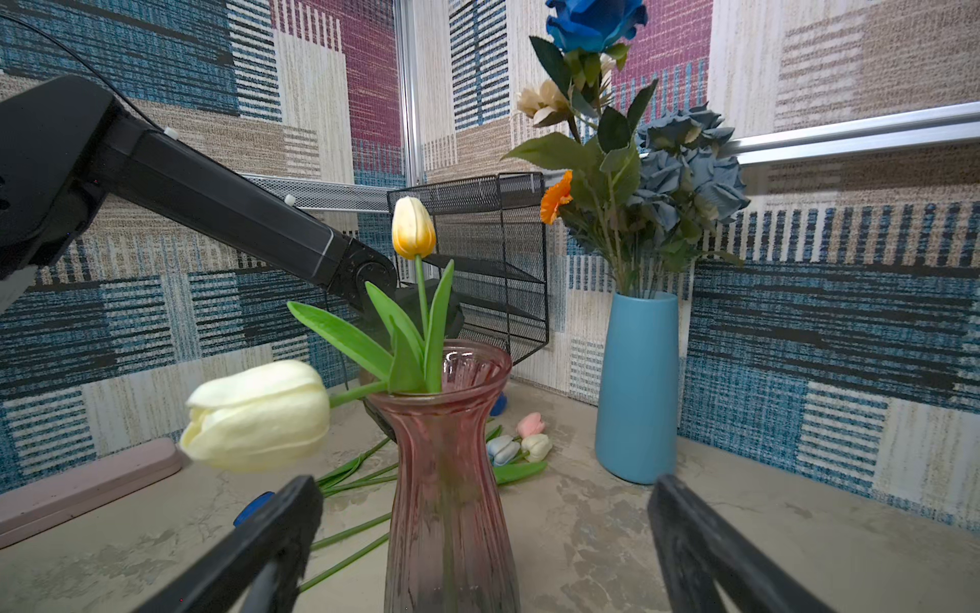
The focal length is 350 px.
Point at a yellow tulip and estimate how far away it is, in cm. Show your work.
Position in the image: (413, 231)
Endpoints: (413, 197), (413, 259)
Apparent size = 259 - 197 = 62 px
Real size ~ 4.7 cm
Distance from the camera = focal length * real size / apparent size = 350 * 4.7 / 62 = 26.5 cm
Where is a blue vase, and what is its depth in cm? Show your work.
Position in the image: (638, 392)
Endpoints: (634, 482), (641, 299)
Apparent size = sqrt((641 - 634)**2 + (482 - 299)**2) = 183 px
Real size ~ 21.1 cm
Distance from the camera = focal length * real size / apparent size = 350 * 21.1 / 183 = 40.4 cm
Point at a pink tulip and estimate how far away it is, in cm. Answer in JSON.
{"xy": [529, 426], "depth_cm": 50.3}
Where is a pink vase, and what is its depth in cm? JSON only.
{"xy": [450, 558], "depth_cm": 21.2}
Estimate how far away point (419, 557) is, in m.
0.213
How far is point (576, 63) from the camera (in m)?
0.258
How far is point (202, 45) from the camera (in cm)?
57.6
